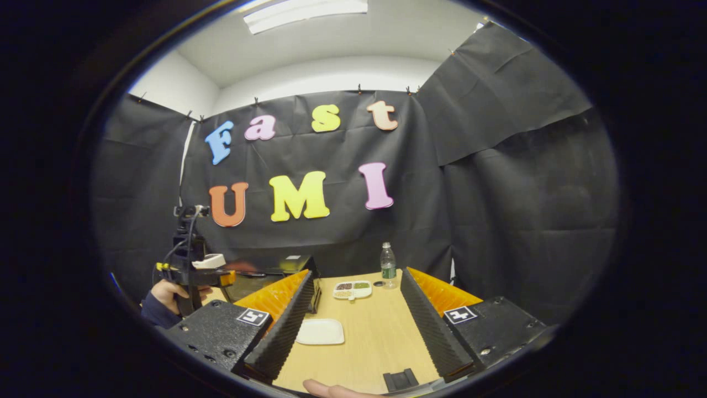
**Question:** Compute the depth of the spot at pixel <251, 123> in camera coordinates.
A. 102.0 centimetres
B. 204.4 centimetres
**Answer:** A.

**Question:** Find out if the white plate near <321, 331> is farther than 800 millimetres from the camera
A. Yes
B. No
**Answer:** B.

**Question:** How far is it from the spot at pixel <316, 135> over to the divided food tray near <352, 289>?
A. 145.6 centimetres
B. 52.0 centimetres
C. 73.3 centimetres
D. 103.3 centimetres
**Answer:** D.

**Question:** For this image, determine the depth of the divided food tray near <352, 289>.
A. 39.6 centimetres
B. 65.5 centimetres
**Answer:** B.

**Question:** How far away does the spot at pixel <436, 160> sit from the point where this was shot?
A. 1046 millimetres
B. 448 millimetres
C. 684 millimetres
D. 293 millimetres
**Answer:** A.

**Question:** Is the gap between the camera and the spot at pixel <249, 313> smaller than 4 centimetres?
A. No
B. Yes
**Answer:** A.

